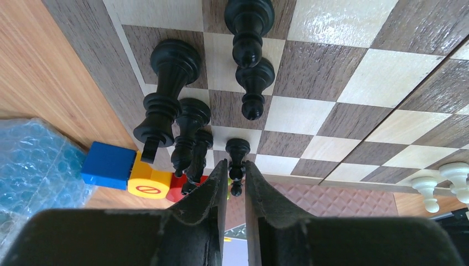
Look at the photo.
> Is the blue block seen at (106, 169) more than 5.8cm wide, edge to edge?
no
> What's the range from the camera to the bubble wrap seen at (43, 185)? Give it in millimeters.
193mm
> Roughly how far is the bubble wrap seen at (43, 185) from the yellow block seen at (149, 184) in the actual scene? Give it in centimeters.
8.1cm
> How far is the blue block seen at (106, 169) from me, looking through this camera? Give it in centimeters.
21.5cm
